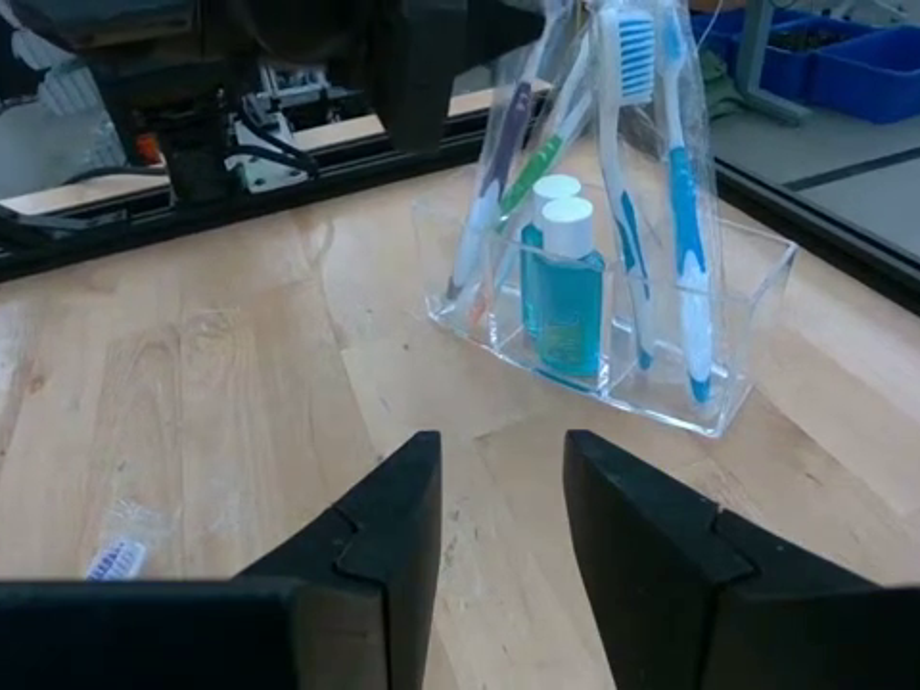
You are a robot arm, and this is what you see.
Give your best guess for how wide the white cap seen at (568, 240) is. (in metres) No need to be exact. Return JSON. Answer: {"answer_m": 0.02}
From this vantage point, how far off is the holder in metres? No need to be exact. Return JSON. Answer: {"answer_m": 0.31}
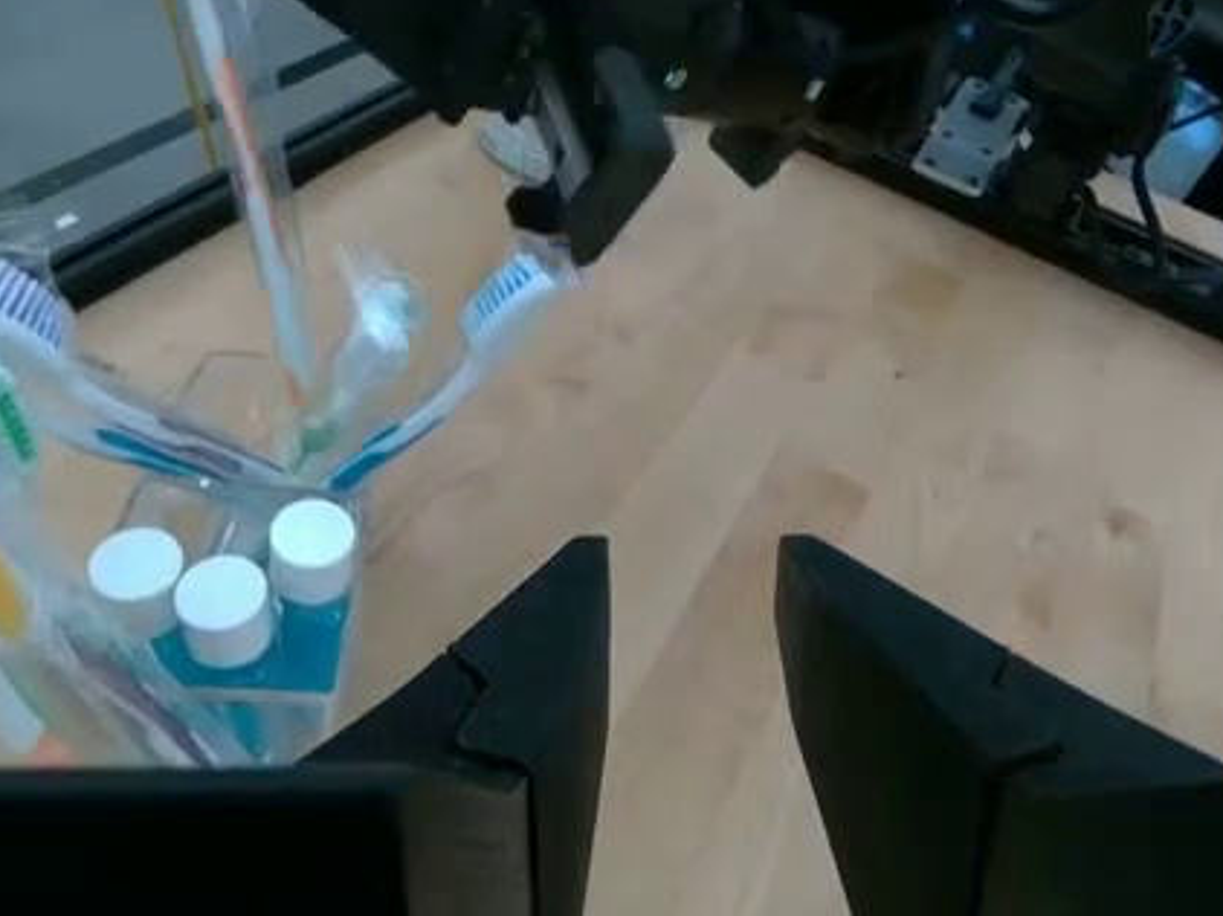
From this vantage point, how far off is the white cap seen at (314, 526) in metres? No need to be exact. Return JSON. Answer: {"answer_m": 0.25}
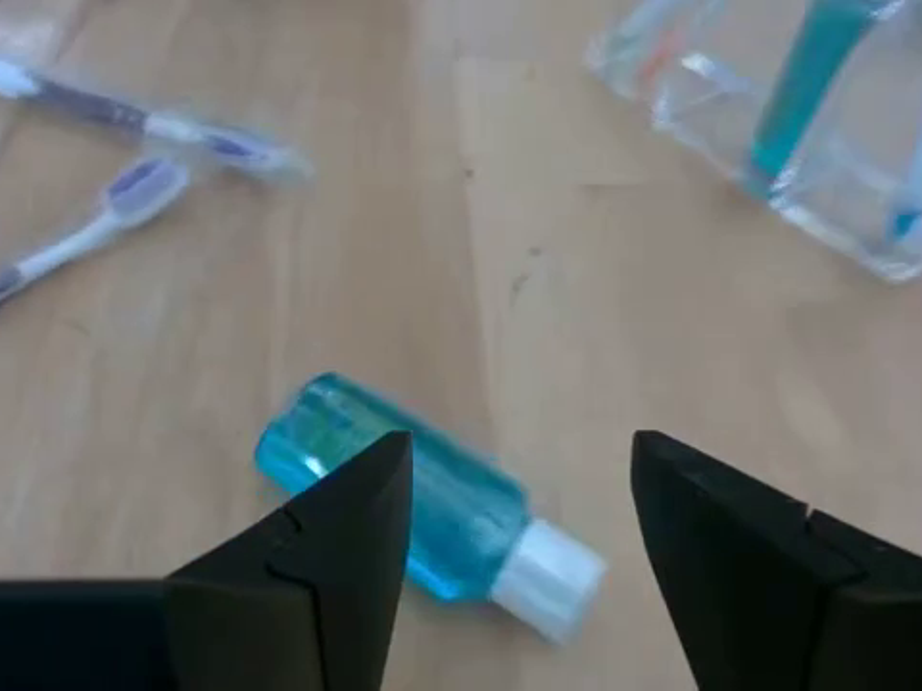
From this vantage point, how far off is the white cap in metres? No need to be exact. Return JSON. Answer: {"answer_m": 0.14}
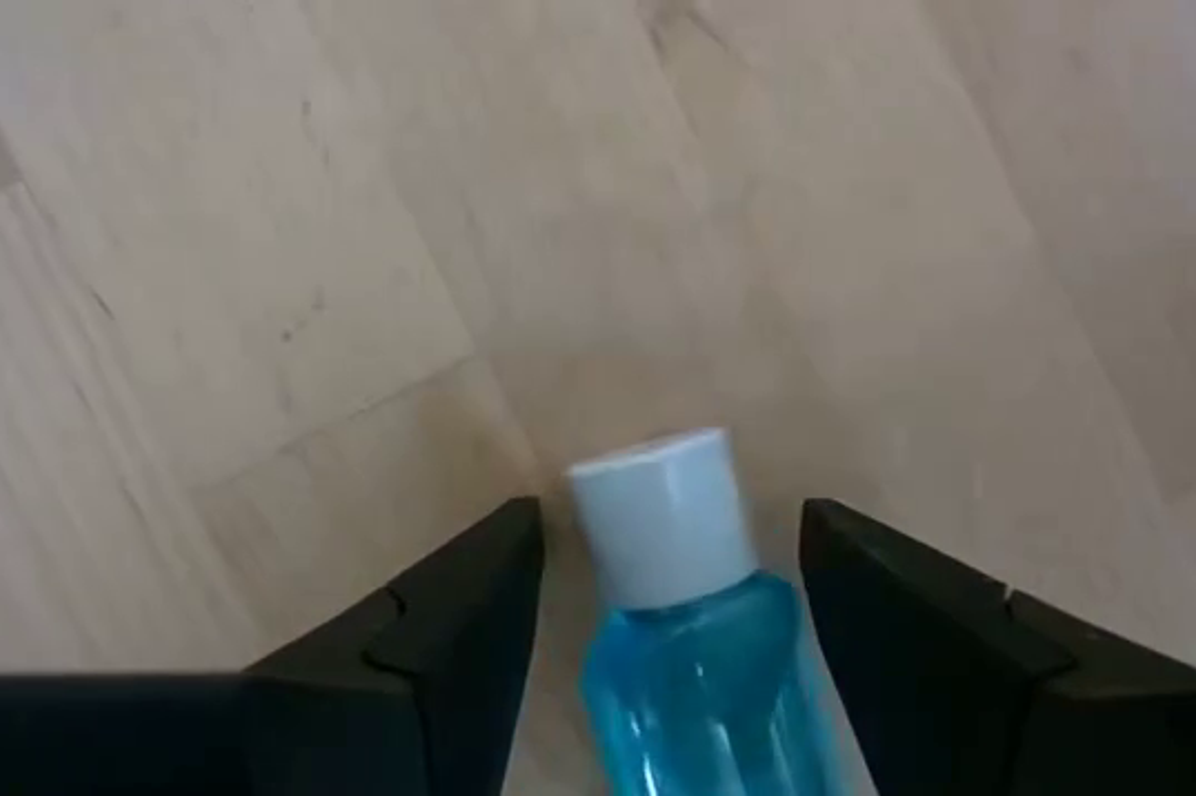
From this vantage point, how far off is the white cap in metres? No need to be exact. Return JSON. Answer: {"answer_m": 0.10}
